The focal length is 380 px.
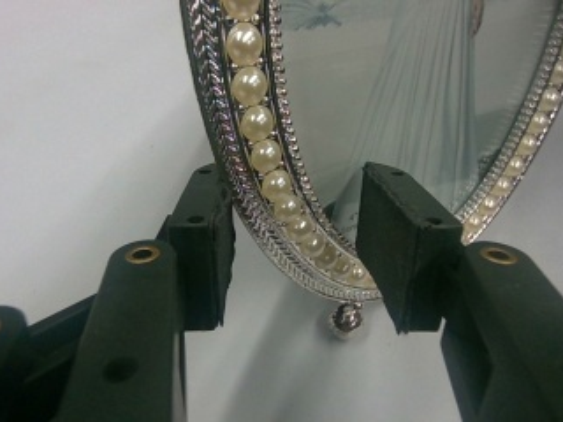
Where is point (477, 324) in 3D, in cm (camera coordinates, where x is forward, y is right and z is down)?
(6.3, 3.2, 1.9)

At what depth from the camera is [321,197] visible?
0.100 metres

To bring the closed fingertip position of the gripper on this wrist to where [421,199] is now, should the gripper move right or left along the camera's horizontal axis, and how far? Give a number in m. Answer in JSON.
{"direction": "right", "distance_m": 0.029}

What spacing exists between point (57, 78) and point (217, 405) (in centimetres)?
19.0

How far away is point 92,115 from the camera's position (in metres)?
0.190

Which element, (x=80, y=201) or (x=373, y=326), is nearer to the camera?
(x=373, y=326)

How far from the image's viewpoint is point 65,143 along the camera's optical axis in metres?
0.177

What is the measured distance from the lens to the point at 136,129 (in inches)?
7.34

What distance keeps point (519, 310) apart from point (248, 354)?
89 mm

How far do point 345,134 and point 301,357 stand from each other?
0.076 meters

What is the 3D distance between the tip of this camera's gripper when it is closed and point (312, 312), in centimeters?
5.2

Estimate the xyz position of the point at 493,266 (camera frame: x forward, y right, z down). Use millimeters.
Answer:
(71, 39, 10)

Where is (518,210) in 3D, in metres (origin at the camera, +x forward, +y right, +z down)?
(0.176, 0.108, 0.000)

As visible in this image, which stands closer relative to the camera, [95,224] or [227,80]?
[227,80]

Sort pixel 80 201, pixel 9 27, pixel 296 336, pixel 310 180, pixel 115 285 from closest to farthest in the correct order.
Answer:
pixel 115 285, pixel 310 180, pixel 296 336, pixel 80 201, pixel 9 27

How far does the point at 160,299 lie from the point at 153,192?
111 millimetres

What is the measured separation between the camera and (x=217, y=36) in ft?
0.233

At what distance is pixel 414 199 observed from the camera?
0.279 ft

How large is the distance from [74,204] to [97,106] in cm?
6.4

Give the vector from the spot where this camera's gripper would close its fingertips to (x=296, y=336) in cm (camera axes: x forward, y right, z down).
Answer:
(2.5, 0.3, 4.8)

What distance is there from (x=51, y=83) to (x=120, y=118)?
50mm

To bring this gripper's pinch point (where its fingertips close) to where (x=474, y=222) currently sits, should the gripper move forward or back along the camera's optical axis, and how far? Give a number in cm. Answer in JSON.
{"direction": "forward", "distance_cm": 3.7}

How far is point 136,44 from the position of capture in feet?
0.759

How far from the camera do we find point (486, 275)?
2.68 inches

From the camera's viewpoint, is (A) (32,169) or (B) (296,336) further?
(A) (32,169)

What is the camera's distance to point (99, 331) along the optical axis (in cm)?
5.4

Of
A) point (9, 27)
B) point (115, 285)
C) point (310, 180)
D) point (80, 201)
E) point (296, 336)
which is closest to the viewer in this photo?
point (115, 285)
